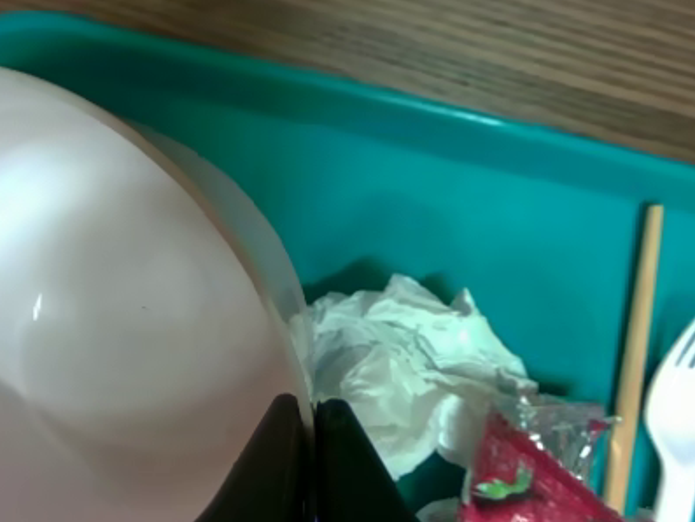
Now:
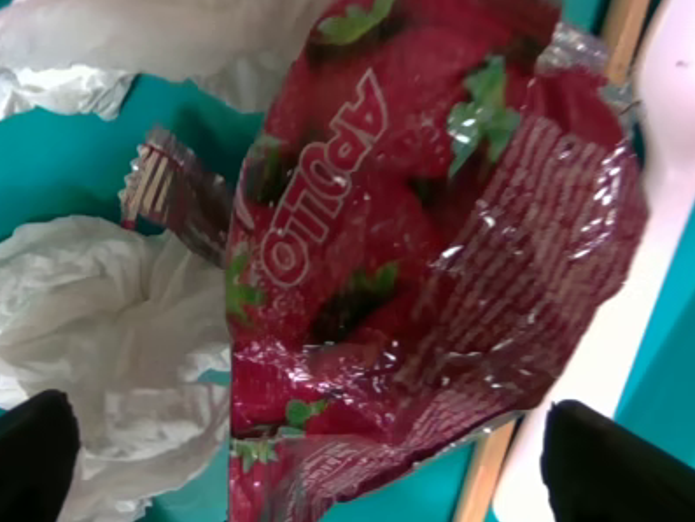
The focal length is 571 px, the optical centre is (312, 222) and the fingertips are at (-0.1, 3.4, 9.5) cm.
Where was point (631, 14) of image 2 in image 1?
[638, 385]
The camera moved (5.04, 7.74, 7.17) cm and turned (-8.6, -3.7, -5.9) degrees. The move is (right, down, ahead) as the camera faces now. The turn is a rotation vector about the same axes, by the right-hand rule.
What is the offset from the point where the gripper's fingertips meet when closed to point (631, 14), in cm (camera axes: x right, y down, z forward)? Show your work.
Same point in image 1: (638, 385)
Lens distortion: small
With the camera's turn undone = (638, 385) rotated by (8.6, 3.7, 5.9) degrees = (661, 334)
Disparity in y = 334 - 14 = 320 px
Pixels from centre = 334 - 222 = 112 px
Depth = (focal length · move down - pixels from centre · move ahead) / disparity = (571 · 7.74 - 112 · 7.17) / 320 = (4419.54 - 803.04) / 320 = 3616.5 / 320 = 11.3 cm
Right of the camera = (x - centre x) · depth / focal length = (631 - 312) · 11.3 / 571 = 6.3 cm
Down from the camera = (y - centre y) · depth / focal length = (14 - 222) · 11.3 / 571 = -4.1 cm
Offset = (right, down, depth) - fingertips = (6.3, -4.1, 11.3) - (-0.1, 3.4, 9.5) = (6.4, -7.5, 1.8) cm
Between the fingers? no
